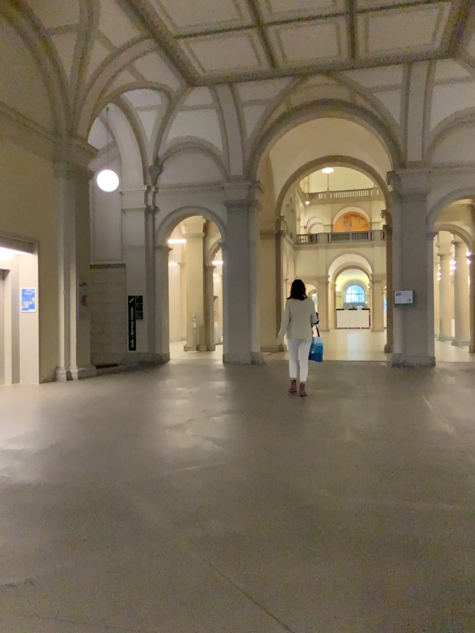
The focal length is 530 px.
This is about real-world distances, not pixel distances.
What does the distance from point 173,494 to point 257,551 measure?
979 mm

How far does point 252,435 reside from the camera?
4973mm

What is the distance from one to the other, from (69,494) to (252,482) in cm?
123

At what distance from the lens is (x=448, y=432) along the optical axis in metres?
4.93

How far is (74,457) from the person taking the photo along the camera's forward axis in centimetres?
432

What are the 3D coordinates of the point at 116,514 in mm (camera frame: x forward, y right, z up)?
(3102, -722, -1180)

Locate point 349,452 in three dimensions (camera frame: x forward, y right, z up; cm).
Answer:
(437, 92, -115)

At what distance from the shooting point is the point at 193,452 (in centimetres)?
443

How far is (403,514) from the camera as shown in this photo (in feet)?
10.0

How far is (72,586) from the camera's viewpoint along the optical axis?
2.30 metres

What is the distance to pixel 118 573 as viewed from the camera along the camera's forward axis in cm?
239

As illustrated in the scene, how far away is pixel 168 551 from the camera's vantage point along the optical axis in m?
2.61

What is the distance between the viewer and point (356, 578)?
91.8 inches

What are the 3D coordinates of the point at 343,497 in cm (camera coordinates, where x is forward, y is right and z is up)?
(334, 67, -116)
